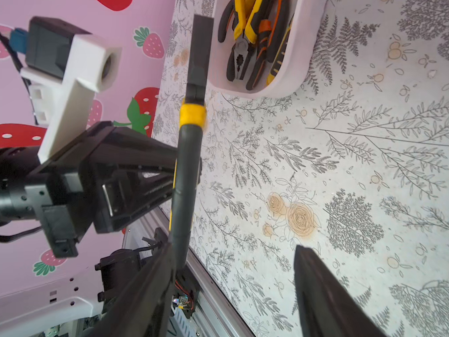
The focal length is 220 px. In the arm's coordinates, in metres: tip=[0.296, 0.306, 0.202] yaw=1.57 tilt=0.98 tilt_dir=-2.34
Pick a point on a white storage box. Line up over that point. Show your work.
White storage box: at (314, 27)
Going straight down, the gripper lands at: (374, 212)
Gap right in the image ~ -0.039 m
Gap up in the image ~ 0.197 m
Image right, in the arm's axes = (cos(yaw), sin(yaw)) = (cos(1.57), sin(1.57)) = (0.001, 1.000)
Image up, in the arm's axes = (-sin(yaw), cos(yaw)) = (-1.000, 0.001)
Move = gap right * image right + gap up * image up = -0.039 * (0.001, 1.000) + 0.197 * (-1.000, 0.001) = (-0.197, -0.039) m
Target = tip + move = (0.296, 0.306) + (-0.197, -0.039) = (0.099, 0.267) m
Length of the move = sqrt((-0.197)**2 + (-0.039)**2) = 0.201 m
Lined up before moving (within 0.02 m)? 0.201 >= 0.02, so no
